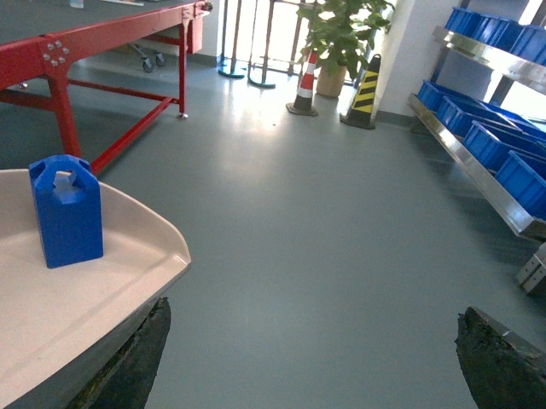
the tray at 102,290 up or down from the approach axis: down
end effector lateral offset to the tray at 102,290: 16 centimeters to the left
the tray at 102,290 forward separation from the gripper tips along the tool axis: 13 centimeters
